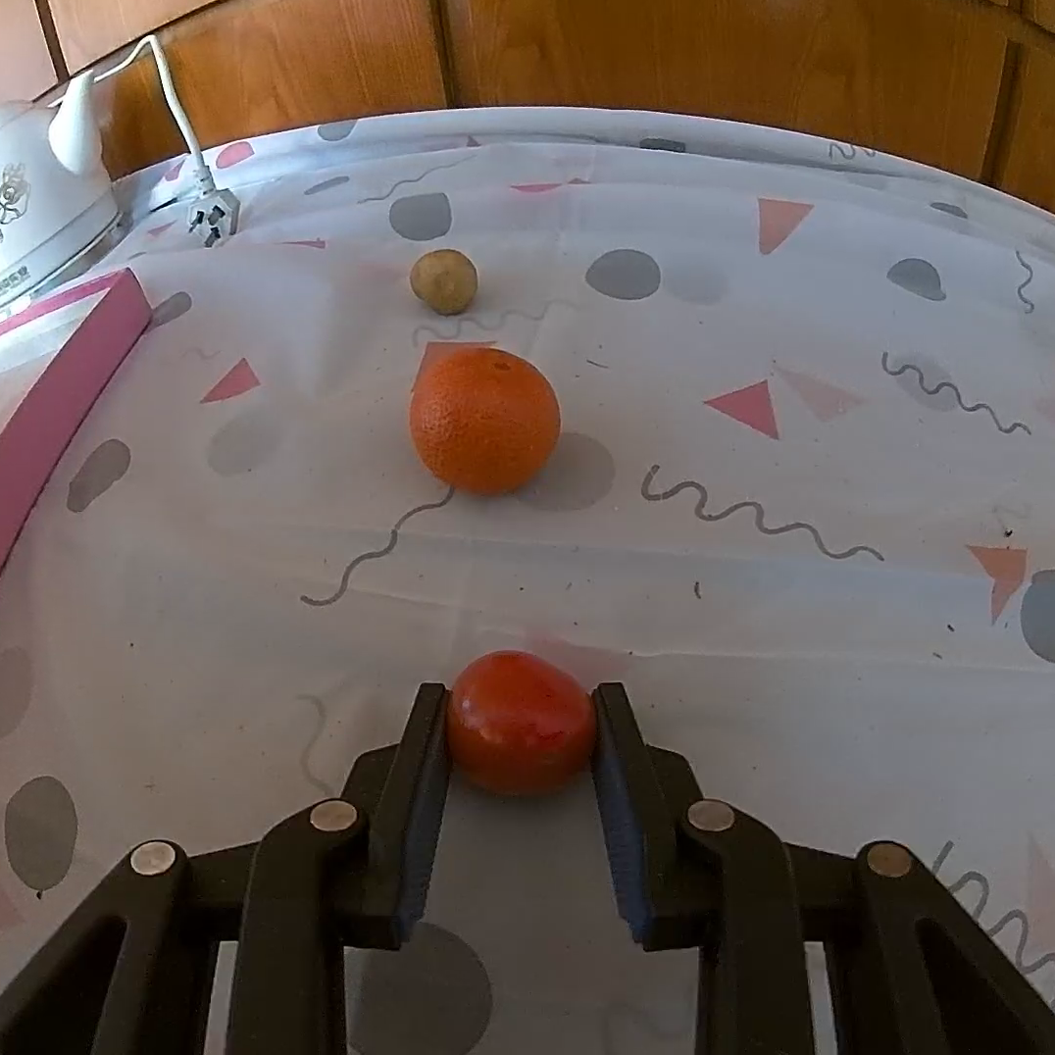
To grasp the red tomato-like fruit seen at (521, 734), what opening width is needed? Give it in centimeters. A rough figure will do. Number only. 3
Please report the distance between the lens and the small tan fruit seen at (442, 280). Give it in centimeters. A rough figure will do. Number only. 21
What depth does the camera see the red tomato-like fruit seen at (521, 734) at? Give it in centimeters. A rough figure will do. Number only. 10
